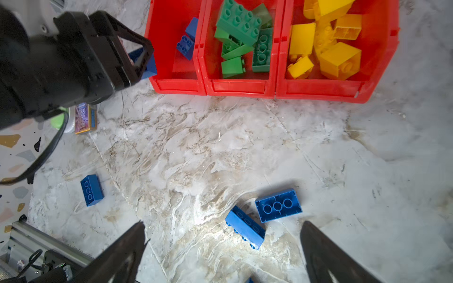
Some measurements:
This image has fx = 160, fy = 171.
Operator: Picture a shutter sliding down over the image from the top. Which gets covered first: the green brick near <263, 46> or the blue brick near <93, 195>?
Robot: the green brick
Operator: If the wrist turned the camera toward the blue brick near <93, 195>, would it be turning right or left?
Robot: left
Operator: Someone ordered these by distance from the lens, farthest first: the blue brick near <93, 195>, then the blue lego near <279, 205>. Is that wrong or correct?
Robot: correct
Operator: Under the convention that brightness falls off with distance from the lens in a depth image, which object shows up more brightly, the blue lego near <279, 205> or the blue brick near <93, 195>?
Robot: the blue lego
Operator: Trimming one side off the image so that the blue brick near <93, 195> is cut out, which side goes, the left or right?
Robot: left
